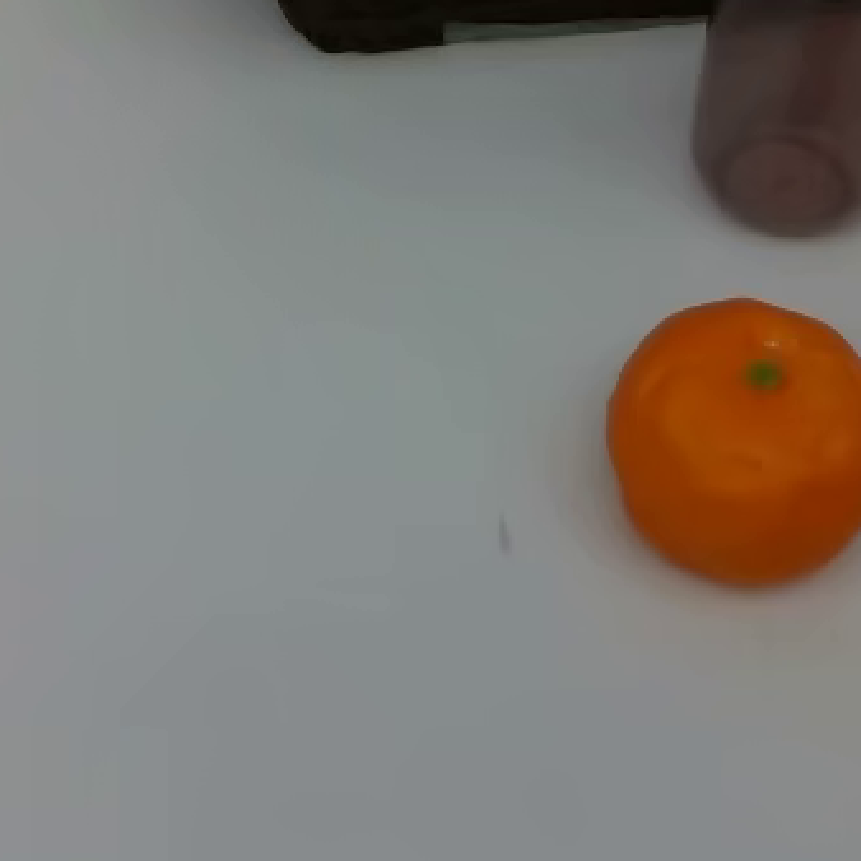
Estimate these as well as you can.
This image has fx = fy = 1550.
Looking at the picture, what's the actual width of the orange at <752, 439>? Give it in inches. 2.9 inches
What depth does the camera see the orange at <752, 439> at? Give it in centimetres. 39.2 centimetres
